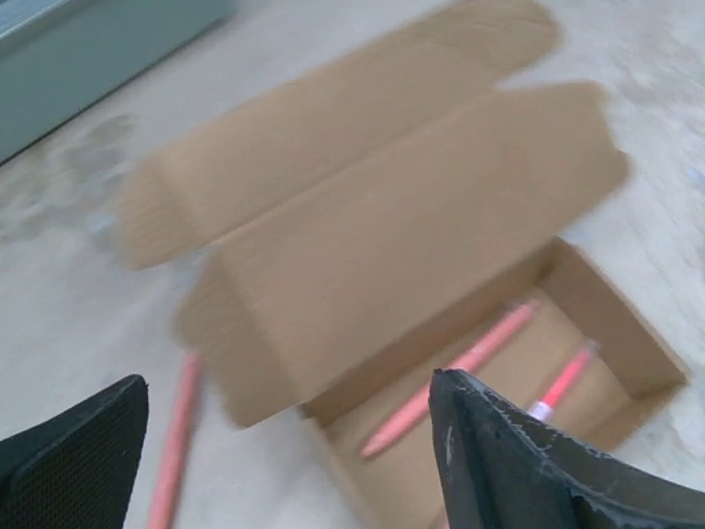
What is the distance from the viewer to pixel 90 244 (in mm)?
373

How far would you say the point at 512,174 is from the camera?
1.052 ft

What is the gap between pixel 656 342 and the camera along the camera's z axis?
31.1 cm

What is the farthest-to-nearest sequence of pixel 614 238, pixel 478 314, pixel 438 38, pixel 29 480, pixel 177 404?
pixel 614 238
pixel 478 314
pixel 177 404
pixel 438 38
pixel 29 480

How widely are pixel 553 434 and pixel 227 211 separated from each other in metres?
0.200

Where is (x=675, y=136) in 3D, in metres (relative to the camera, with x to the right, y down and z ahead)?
(0.235, -0.093, 0.435)

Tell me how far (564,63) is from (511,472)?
42.9 centimetres

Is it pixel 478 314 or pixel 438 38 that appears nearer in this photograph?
pixel 438 38

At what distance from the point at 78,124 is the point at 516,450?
16.08 inches

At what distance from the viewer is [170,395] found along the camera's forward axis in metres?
0.335

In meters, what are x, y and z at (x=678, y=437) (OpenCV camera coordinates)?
(0.189, 0.101, 0.342)

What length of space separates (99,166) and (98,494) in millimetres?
334

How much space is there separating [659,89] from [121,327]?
0.424 meters

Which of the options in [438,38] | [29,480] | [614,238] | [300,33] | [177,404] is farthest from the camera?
[300,33]

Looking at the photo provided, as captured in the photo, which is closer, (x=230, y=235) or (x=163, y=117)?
(x=230, y=235)

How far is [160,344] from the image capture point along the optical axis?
348mm

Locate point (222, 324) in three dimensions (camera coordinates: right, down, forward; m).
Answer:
(-0.058, 0.027, 0.257)

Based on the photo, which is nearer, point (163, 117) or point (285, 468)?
point (285, 468)

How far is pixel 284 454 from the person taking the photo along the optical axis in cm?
32.5

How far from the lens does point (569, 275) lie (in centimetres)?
34.5

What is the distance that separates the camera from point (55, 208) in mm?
383

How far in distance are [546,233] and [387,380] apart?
12.2 centimetres

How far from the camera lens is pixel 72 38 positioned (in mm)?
355
